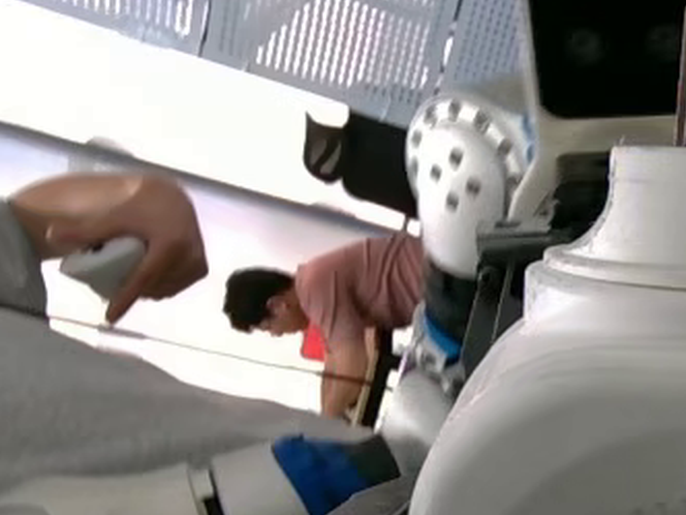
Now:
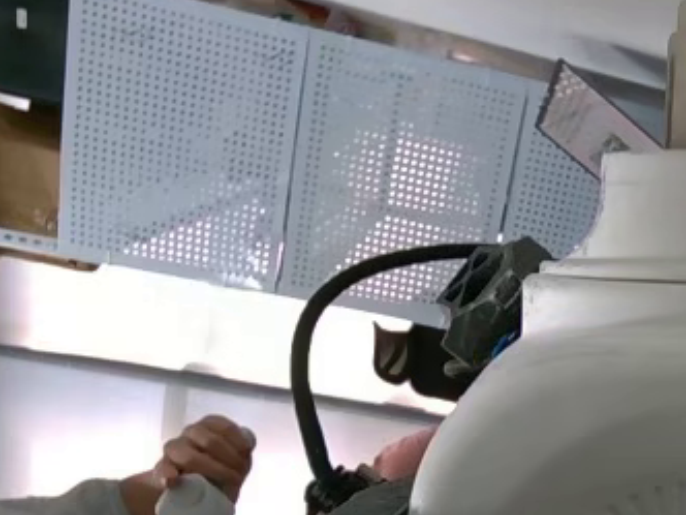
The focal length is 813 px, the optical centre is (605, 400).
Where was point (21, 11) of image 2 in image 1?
out of view
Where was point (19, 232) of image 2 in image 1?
out of view
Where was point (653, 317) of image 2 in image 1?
moved
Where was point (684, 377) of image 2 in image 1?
moved
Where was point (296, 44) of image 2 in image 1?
out of view
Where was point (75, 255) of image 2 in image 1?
out of view
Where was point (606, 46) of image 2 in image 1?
out of view
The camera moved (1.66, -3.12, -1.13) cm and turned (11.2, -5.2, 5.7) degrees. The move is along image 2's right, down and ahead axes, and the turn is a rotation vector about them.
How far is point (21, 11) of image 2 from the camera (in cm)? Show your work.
Same point in image 1: out of view, so can't triangulate
Depth by eye ≈ 112.0 cm
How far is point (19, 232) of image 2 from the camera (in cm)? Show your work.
Same point in image 1: out of view, so can't triangulate
Depth by eye ≈ 123.1 cm
